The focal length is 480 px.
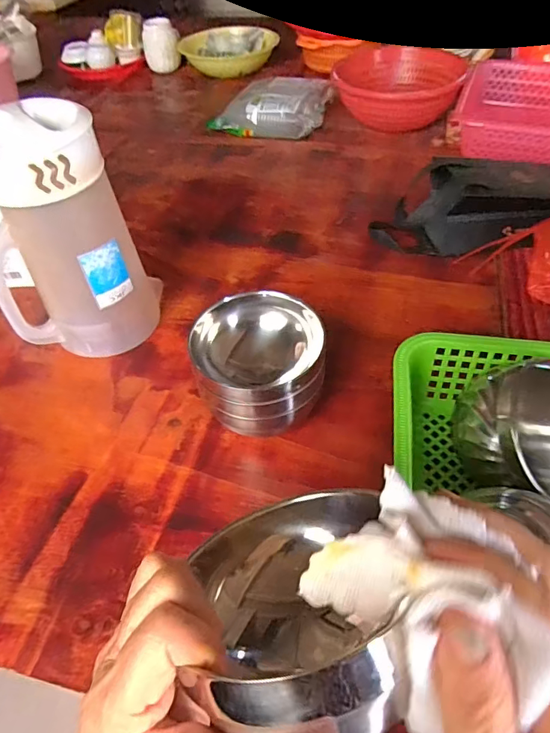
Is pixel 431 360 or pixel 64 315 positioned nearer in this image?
pixel 431 360

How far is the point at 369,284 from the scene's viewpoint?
2.118 feet

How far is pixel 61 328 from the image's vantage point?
1.904ft

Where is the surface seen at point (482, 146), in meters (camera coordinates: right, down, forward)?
(0.346, -0.368, 0.805)

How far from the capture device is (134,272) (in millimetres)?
562

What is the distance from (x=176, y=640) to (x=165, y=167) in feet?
2.935

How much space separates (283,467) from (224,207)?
503 mm

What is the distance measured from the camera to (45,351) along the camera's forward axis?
600mm

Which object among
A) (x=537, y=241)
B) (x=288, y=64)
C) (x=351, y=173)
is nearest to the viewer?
(x=537, y=241)

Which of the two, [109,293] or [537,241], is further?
[537,241]

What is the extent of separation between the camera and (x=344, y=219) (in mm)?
757

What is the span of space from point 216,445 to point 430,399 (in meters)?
0.227

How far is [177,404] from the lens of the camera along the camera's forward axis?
0.535 m

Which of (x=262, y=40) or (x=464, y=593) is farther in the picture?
(x=262, y=40)

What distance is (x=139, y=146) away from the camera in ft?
3.293

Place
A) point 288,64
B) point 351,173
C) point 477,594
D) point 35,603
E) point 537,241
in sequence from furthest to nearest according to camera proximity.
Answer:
point 288,64 > point 351,173 > point 537,241 > point 35,603 > point 477,594

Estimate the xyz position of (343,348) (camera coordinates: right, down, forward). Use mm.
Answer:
(80, -22, 567)

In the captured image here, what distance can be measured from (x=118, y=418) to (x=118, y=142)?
2.494ft

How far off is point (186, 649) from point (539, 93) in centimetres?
116.1

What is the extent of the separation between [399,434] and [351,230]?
1.414ft

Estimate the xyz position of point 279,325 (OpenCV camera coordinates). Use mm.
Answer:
(4, -40, 470)

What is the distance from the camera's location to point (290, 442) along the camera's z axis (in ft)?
1.624

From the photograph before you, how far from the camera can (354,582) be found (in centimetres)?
20.2
